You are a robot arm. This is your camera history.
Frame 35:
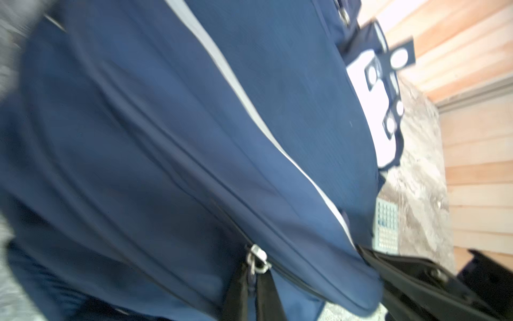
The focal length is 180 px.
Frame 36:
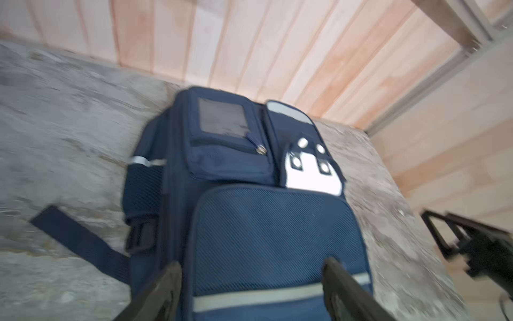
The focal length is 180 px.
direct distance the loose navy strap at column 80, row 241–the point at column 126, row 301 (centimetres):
8.7
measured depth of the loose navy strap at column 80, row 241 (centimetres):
21.8
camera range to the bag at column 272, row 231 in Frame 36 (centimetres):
20.0
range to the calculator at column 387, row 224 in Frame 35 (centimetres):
38.0
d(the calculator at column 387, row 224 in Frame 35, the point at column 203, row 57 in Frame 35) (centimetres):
45.9
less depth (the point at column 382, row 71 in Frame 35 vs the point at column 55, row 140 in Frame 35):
point at column 55, row 140 in Frame 35
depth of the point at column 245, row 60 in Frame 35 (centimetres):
10.8
